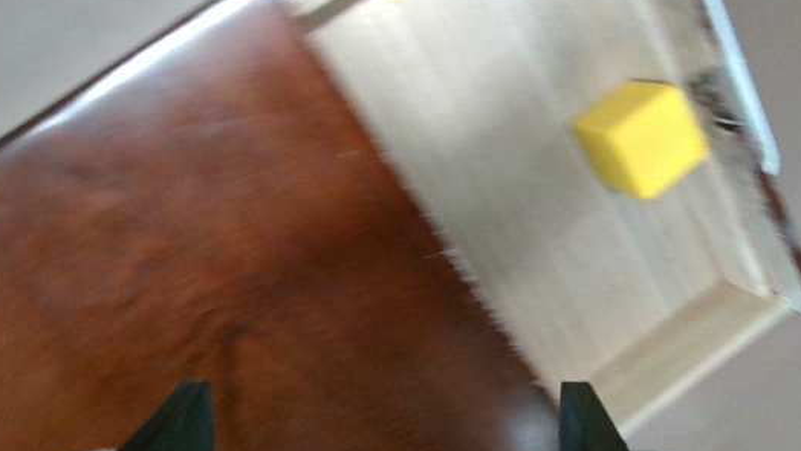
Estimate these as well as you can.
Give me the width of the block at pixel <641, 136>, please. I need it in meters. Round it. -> Best guess: 0.07m.
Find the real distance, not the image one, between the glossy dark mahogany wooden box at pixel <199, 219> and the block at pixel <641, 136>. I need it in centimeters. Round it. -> Just about 24cm.
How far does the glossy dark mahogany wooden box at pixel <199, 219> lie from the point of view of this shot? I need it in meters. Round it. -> Somewhere near 0.24m.
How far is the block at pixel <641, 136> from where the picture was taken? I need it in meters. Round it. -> I'd estimate 0.33m.
